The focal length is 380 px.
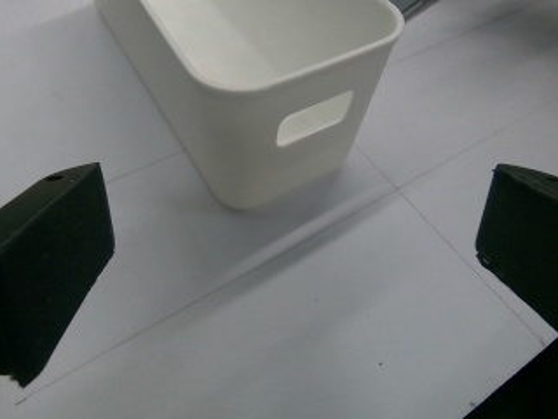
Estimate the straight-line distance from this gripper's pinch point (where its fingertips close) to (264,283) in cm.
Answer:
9.8

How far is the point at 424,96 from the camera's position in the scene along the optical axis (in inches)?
10.94

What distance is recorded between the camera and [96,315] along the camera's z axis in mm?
182

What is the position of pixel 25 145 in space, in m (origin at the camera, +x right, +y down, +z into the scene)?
(-0.161, -0.040, 0.234)

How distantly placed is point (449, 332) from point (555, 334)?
0.179ft

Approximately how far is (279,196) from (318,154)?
0.124 ft

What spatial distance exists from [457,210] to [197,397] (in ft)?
0.573

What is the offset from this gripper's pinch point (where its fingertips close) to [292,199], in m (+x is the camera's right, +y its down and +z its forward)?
(0.005, -0.001, 0.116)

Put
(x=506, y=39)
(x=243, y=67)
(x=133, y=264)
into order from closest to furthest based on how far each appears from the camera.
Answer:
(x=133, y=264)
(x=243, y=67)
(x=506, y=39)

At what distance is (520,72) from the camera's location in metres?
0.298

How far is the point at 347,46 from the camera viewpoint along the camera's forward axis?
0.201 metres

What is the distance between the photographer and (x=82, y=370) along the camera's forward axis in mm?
168

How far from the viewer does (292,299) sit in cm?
19.2

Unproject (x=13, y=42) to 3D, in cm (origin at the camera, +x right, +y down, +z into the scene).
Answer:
(-20.7, -12.9, 28.7)

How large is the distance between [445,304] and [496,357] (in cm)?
3.2

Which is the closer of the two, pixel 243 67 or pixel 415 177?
pixel 415 177

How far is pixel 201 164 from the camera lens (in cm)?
21.5

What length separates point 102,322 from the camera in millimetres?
181

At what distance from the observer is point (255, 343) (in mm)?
179

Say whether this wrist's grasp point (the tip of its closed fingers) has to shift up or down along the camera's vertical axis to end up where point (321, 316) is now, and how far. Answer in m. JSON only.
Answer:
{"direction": "down", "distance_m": 0.058}

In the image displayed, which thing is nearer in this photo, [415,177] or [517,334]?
[517,334]

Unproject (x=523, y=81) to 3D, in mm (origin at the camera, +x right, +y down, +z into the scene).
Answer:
(188, -98, 292)

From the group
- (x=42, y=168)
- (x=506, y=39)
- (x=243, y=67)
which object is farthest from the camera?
(x=506, y=39)

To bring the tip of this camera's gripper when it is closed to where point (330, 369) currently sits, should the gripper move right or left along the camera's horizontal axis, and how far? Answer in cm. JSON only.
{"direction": "right", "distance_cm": 2.1}

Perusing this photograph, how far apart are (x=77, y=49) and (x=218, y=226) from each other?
0.640 feet

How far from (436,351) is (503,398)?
3.3cm
